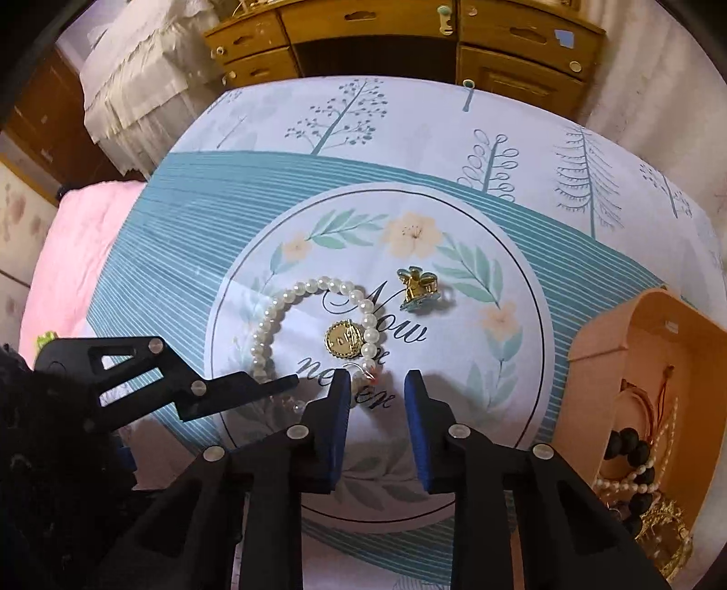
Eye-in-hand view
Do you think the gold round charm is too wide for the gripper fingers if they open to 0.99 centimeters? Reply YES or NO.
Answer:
YES.
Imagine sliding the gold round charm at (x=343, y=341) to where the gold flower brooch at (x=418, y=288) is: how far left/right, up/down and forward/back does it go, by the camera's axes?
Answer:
4.1 centimeters right / 2.9 centimeters up / 0.8 centimeters back.
